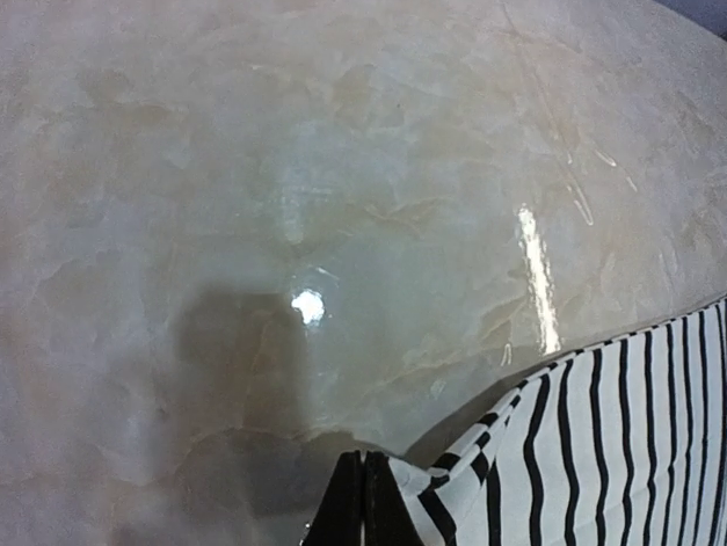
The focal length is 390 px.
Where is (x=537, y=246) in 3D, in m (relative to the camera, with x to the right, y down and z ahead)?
(0.068, -0.010, 0.145)

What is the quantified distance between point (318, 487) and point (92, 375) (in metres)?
0.08

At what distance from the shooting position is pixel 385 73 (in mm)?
141

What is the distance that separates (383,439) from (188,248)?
88 millimetres

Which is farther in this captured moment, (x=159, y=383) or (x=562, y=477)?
(x=562, y=477)

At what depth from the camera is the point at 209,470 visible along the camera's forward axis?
10.8 centimetres

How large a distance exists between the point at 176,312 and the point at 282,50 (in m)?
0.10

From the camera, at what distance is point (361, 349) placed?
4.88 inches

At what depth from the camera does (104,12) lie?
4.70 inches

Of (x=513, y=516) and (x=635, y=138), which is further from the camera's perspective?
(x=635, y=138)

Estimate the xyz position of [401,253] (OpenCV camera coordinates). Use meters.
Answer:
(0.013, -0.007, 0.132)

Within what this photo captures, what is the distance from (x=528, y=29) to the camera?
0.17 m

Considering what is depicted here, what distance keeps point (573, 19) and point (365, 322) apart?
215mm

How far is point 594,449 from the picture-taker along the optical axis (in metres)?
0.14

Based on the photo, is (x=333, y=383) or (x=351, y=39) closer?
(x=333, y=383)

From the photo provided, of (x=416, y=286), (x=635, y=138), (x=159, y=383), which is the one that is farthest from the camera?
(x=635, y=138)

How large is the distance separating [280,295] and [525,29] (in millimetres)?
178

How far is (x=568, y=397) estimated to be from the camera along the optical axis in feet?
0.45

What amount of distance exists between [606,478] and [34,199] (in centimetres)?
25.8

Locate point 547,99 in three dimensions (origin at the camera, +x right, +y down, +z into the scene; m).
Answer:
(0.087, -0.081, 0.159)

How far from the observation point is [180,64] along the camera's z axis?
0.12 m

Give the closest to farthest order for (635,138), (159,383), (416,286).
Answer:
(159,383) → (416,286) → (635,138)

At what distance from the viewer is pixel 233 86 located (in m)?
0.13
